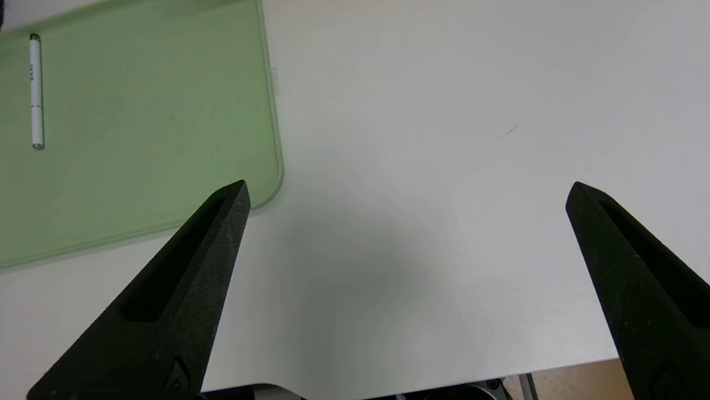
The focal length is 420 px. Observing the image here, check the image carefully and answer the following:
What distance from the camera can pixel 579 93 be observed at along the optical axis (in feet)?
1.12

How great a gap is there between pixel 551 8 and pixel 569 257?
0.727 ft

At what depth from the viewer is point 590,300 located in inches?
11.94

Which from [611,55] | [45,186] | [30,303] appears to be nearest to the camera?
[611,55]

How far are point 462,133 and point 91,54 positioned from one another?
40.0 centimetres

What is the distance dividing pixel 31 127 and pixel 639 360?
0.55 metres

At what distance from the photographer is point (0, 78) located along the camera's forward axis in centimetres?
47.4

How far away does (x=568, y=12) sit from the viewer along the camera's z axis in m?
0.36

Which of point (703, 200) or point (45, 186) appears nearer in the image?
point (703, 200)

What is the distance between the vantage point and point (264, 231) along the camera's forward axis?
14.62 inches

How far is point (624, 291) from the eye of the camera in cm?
8.8

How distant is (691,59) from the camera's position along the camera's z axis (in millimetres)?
330

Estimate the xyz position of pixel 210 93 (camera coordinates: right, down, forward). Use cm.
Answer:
(-14.1, -10.4, 41.5)

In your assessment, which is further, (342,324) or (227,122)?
(227,122)

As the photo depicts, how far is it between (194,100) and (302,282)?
21.2 centimetres

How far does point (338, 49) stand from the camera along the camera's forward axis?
1.312 feet

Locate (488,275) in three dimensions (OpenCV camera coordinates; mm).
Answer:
(106, 60, 323)

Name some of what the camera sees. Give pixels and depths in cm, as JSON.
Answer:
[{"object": "white table", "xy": [406, 270], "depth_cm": 33.8}]
